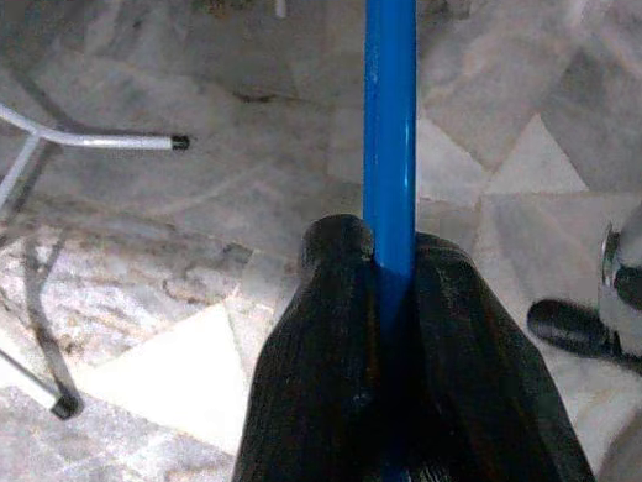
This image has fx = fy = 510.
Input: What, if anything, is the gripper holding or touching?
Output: The gripper's black fingers are holding a blue bar.
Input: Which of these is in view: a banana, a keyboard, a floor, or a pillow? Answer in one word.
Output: Floor
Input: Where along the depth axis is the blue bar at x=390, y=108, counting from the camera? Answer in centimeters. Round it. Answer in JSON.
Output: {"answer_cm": 8}
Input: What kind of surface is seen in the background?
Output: It is a grey and white marble-look floor with pale triangular shapes.
